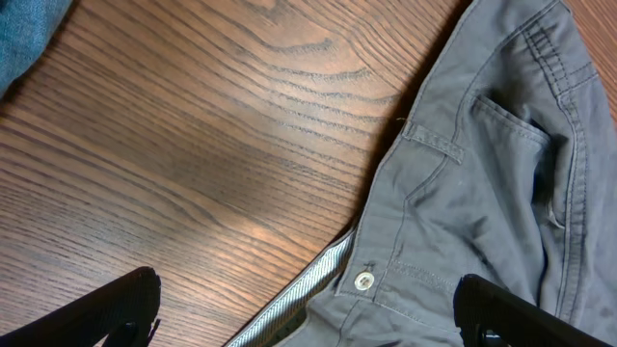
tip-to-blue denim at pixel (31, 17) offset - 116 mm left, 74 mm up, 75 mm forward
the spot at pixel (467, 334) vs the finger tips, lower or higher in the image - lower
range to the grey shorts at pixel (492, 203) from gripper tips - 214 mm
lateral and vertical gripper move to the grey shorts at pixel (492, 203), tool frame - 147 mm right, 59 mm down
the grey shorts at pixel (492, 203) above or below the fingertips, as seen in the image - above
